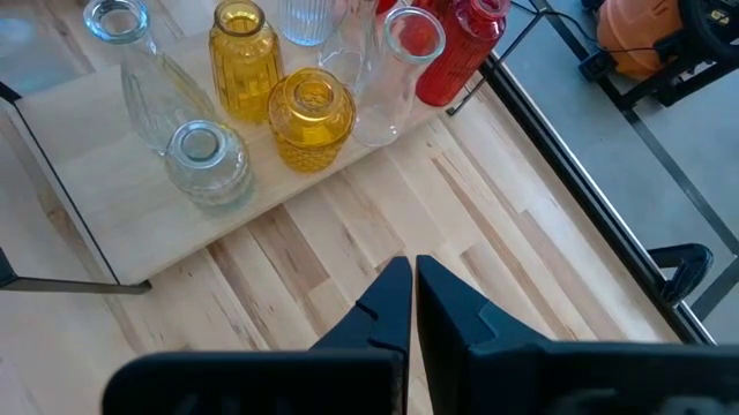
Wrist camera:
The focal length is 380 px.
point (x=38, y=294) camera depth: 33.6 centimetres
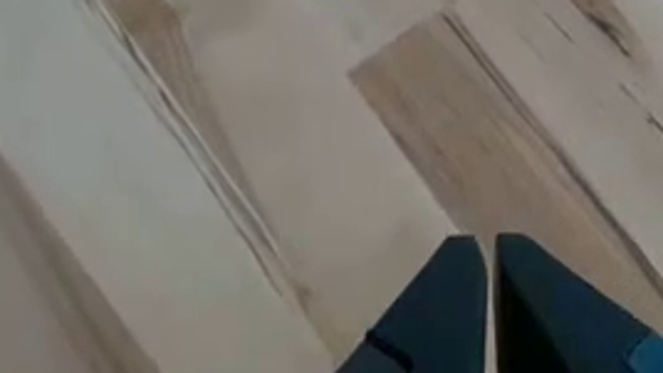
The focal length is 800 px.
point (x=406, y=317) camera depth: 7.8 centimetres
